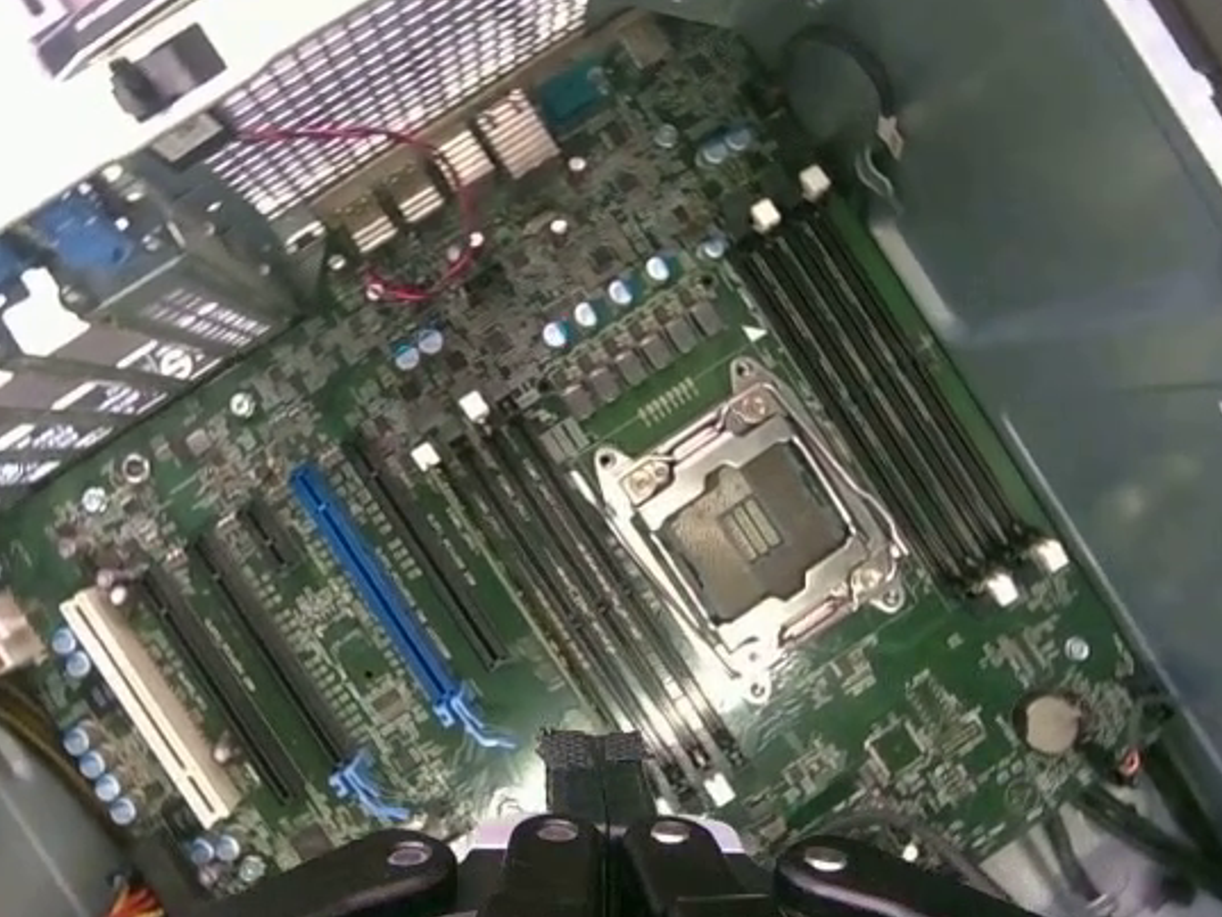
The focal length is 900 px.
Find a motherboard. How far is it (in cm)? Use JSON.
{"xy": [670, 483], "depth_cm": 30.7}
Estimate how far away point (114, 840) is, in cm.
30.2
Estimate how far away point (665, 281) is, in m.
0.31
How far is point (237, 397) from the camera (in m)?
0.30
